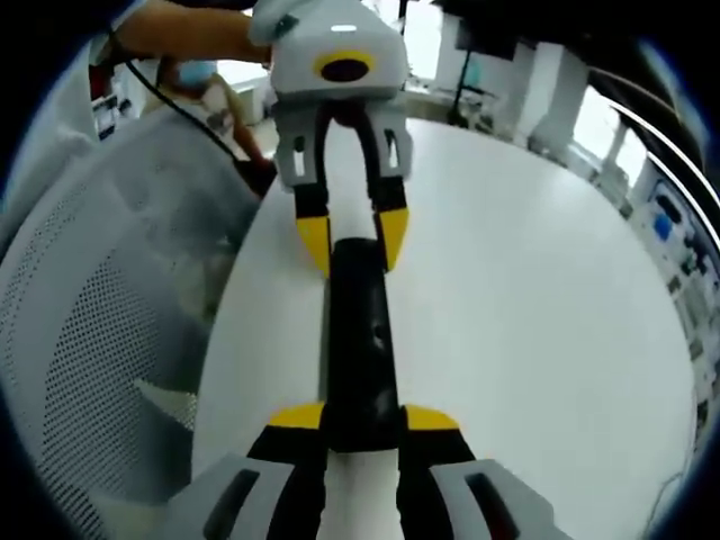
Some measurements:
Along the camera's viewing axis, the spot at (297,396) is 12 cm out.
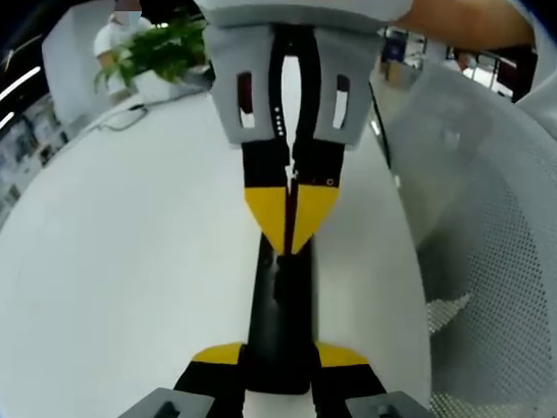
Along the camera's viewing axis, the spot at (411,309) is 12 cm out.
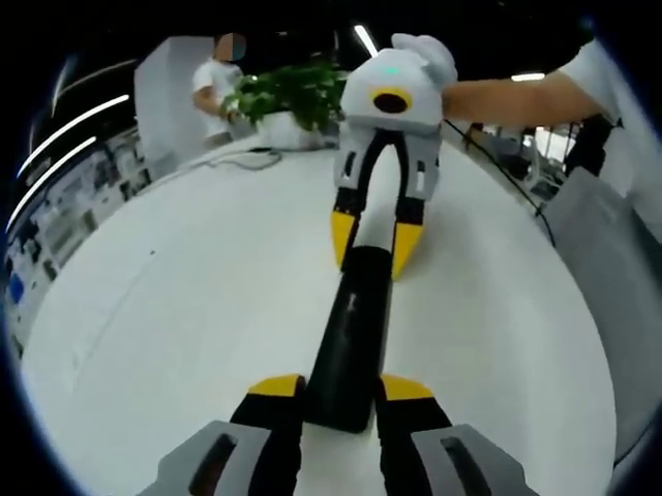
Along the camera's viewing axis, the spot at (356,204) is 17 cm out.
